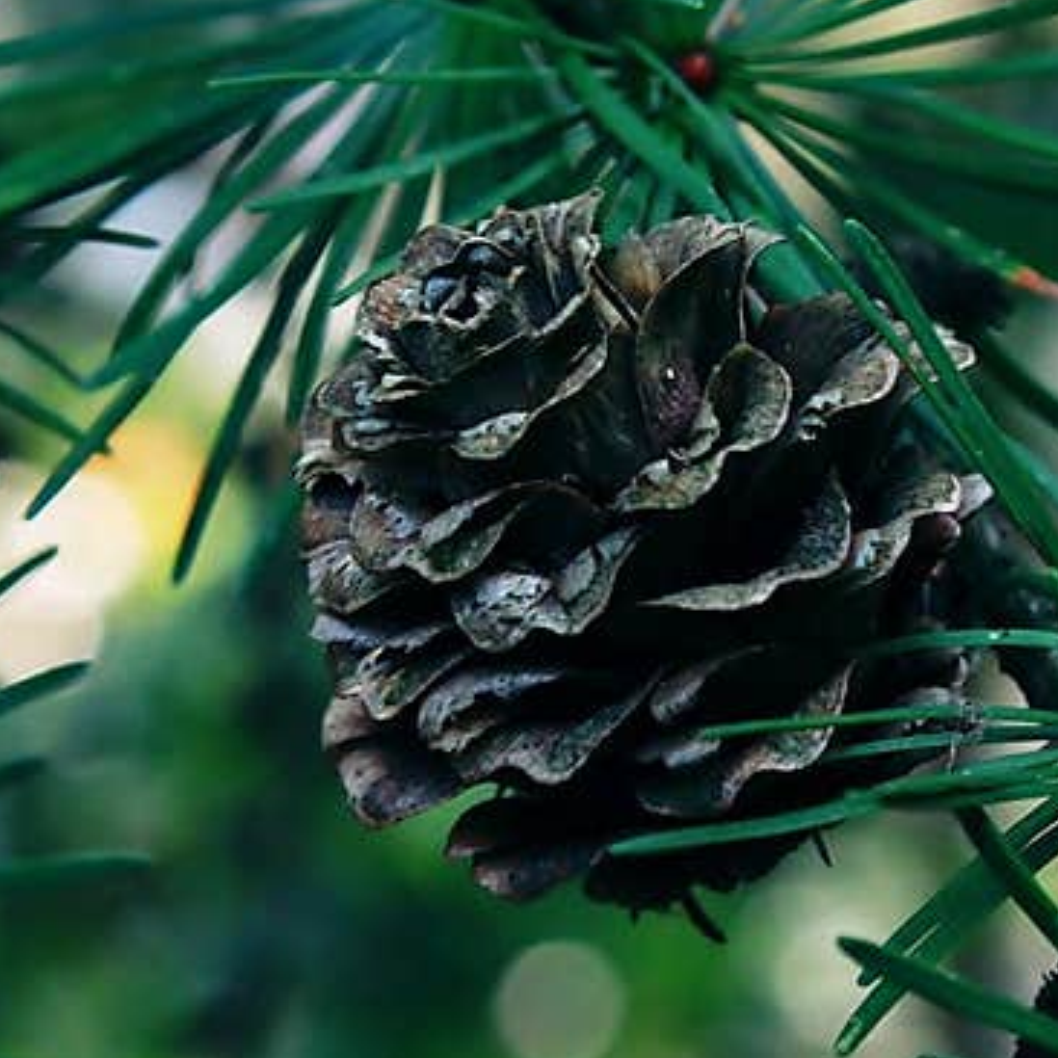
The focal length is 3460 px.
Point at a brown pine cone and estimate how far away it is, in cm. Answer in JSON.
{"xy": [617, 550], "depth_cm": 14.0}
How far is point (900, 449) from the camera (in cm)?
14.3
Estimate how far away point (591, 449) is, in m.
0.144
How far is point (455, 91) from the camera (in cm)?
16.9
